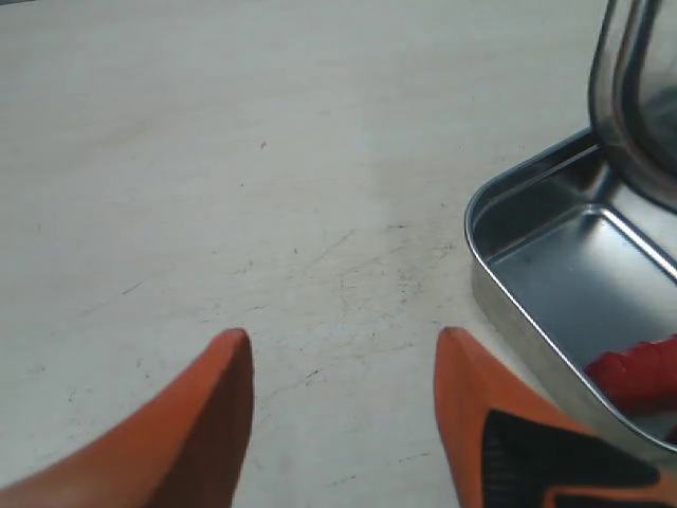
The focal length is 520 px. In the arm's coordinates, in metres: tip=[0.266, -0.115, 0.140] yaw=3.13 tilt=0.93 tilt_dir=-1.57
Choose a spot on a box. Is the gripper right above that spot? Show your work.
Box: at (549, 275)
Where the gripper would land: (347, 475)
Gap right in the image ≈ 0.119 m
Gap up in the image ≈ 0.104 m
Image right, in the arm's axes = (cos(yaw), sin(yaw)) = (cos(3.13), sin(3.13)) = (-1.000, 0.012)
Image up, in the arm's axes = (-sin(yaw), cos(yaw)) = (-0.012, -1.000)
Move = gap right × image right + gap up × image up = 0.119 × (-1.000, 0.012) + 0.104 × (-0.012, -1.000) = (-0.120, -0.103) m
Goal = tip + move = (0.266, -0.115) + (-0.120, -0.103) = (0.146, -0.218) m
Length of the move = √((-0.120)² + (-0.103)²) = 0.158 m
Lined up (within 0.02 m)? 0.158 ≥ 0.02, so no
